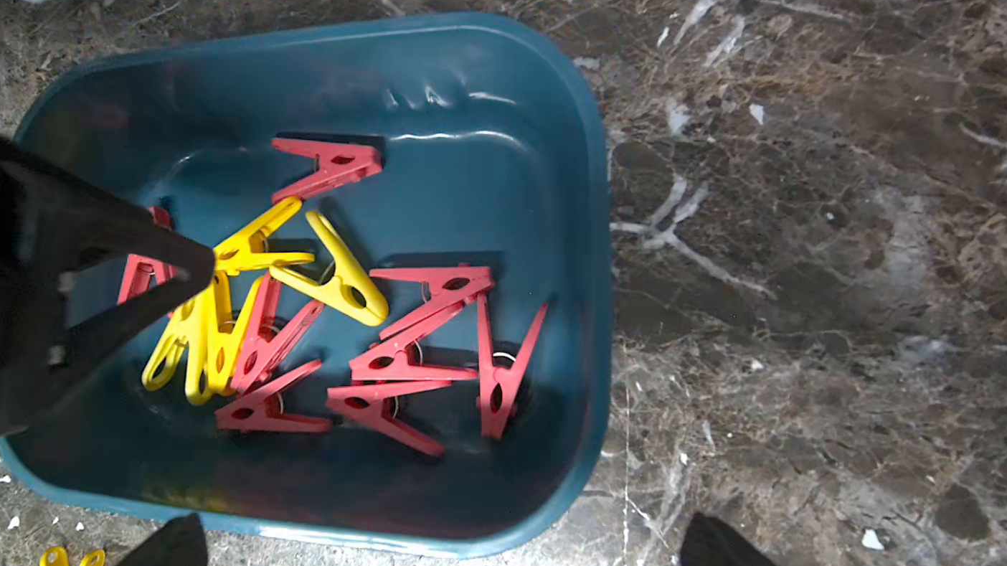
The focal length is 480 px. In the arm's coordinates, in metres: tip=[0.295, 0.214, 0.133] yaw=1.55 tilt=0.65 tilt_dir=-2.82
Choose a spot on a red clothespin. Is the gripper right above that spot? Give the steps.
Red clothespin: at (344, 163)
Going straight down, the gripper lands at: (508, 430)
Gap right in the image ≈ -0.075 m
Gap up in the image ≈ 0.110 m
Image right, in the arm's axes = (cos(yaw), sin(yaw)) = (cos(1.55), sin(1.55)) = (0.021, 1.000)
Image up, in the arm's axes = (-sin(yaw), cos(yaw)) = (-1.000, 0.021)
Move = gap right · image right + gap up · image up = -0.075 · (0.021, 1.000) + 0.110 · (-1.000, 0.021) = (-0.112, -0.073) m
Target = tip + move = (0.295, 0.214) + (-0.112, -0.073) = (0.183, 0.141) m
Distance to move = √((-0.112)² + (-0.073)²) = 0.134 m
Lined up (within 0.02 m)? 0.134 ≥ 0.02, so no
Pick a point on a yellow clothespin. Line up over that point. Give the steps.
Yellow clothespin: at (349, 292)
Going straight down, the gripper lands at: (508, 430)
Gap right in the image ≈ -0.071 m
Gap up in the image ≈ 0.055 m
Image right, in the arm's axes = (cos(yaw), sin(yaw)) = (cos(1.55), sin(1.55)) = (0.021, 1.000)
Image up, in the arm's axes = (-sin(yaw), cos(yaw)) = (-1.000, 0.021)
Move = gap right · image right + gap up · image up = -0.071 · (0.021, 1.000) + 0.055 · (-1.000, 0.021) = (-0.056, -0.070) m
Target = tip + move = (0.295, 0.214) + (-0.056, -0.070) = (0.239, 0.144) m
Distance to move = √((-0.056)² + (-0.070)²) = 0.090 m
Already lined up (within 0.02 m)? 0.090 ≥ 0.02, so no
